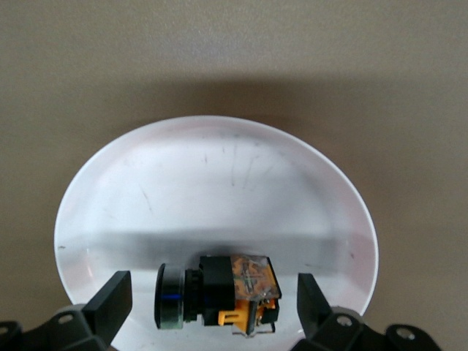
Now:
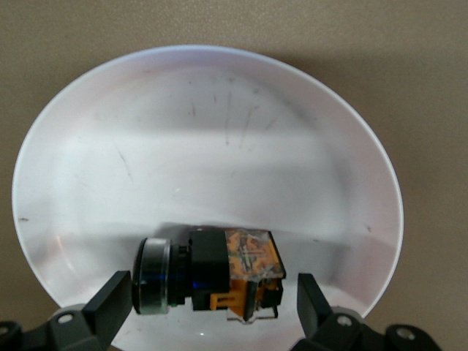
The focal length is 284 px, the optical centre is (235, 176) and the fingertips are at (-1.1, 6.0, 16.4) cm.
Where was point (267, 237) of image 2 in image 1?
[265, 262]
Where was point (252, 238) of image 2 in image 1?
[253, 263]
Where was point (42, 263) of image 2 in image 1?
[72, 281]
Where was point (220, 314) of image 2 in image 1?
[226, 329]
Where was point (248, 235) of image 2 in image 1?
[249, 260]
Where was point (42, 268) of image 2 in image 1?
[72, 285]
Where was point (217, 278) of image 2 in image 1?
[224, 298]
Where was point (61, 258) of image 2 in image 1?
[88, 276]
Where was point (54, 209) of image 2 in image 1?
[86, 237]
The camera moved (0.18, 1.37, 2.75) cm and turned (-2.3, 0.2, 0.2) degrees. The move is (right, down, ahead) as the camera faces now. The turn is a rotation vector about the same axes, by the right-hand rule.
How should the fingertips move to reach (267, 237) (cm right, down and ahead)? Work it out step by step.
In image 1: (265, 262)
Lens distortion: small
Without the rotation = (265, 262) rotated by (2.3, -0.2, -0.2) degrees = (264, 250)
Shift in y = 250 - 237 = 13 px
Pixels from centre = 250 - 176 = 74 px
Depth = (focal length * move down - pixels from centre * move ahead) / shift = (284 * 1.37 - 74 * 2.75) / 13 = (389.08 - 203.5) / 13 = 185.58 / 13 = 14.3 cm
Right of the camera = (x - centre x) * depth / focal length = (267 - 235) * 14.3 / 284 = 1.6 cm
Down from the camera = (y - centre y) * depth / focal length = (237 - 176) * 14.3 / 284 = 3.1 cm
Offset = (right, down, depth) - fingertips = (1.6, 3.1, 14.3) - (-1.1, 6.0, 16.4) = (2.7, -2.9, -2.1) cm
Would closing now pinch that exact spot? no
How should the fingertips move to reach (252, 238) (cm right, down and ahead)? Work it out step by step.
In image 1: (253, 263)
Lens distortion: small
Without the rotation = (253, 263) rotated by (2.3, -0.2, -0.2) degrees = (252, 251)
Shift in y = 251 - 238 = 13 px
Pixels from centre = 251 - 176 = 75 px
Depth = (focal length * move down - pixels from centre * move ahead) / shift = (284 * 1.37 - 75 * 2.75) / 13 = (389.08 - 206.25) / 13 = 182.83 / 13 = 14.1 cm
Right of the camera = (x - centre x) * depth / focal length = (252 - 235) * 14.1 / 284 = 0.8 cm
Down from the camera = (y - centre y) * depth / focal length = (238 - 176) * 14.1 / 284 = 3.1 cm
Offset = (right, down, depth) - fingertips = (0.8, 3.1, 14.1) - (-1.1, 6.0, 16.4) = (1.9, -2.9, -2.3) cm
Would closing now pinch that exact spot? no
